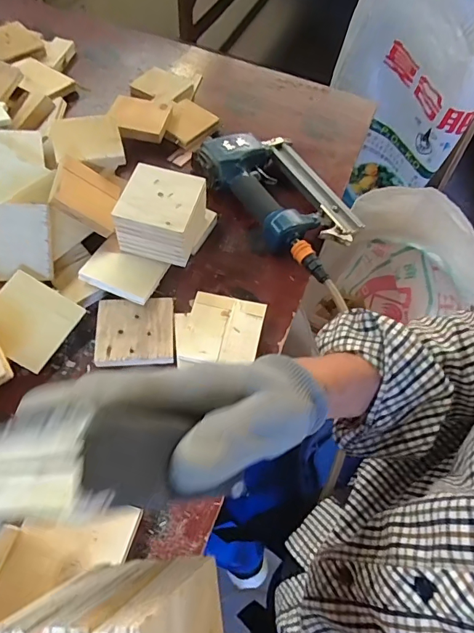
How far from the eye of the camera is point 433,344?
0.35 metres

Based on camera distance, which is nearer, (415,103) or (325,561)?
(325,561)

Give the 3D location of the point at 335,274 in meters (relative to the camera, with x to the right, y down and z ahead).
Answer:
(0.235, -0.101, 1.066)

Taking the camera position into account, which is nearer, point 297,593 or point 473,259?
point 297,593

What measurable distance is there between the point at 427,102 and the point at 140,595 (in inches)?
42.55

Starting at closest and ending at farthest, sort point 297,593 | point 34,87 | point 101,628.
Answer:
point 101,628, point 297,593, point 34,87

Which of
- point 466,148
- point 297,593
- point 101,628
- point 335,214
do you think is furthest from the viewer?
point 466,148

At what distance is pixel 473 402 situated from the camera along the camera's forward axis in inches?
14.25

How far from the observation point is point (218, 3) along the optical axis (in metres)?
1.44

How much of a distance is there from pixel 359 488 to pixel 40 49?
81.8cm

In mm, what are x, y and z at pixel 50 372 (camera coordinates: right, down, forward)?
(-214, 64, 529)

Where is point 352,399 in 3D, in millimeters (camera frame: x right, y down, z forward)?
(82, 59, 322)

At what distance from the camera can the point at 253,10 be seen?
2.27m

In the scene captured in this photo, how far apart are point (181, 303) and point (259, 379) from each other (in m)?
0.35

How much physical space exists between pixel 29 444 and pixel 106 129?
1.814 ft

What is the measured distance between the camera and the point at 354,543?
1.113 feet

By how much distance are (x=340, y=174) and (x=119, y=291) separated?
40.2 centimetres

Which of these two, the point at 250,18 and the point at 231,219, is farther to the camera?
the point at 250,18

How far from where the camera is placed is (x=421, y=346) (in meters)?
0.33

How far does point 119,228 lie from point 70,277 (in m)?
0.09

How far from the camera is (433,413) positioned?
34.1cm

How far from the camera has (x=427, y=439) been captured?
346 mm

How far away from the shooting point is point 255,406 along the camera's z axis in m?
0.24
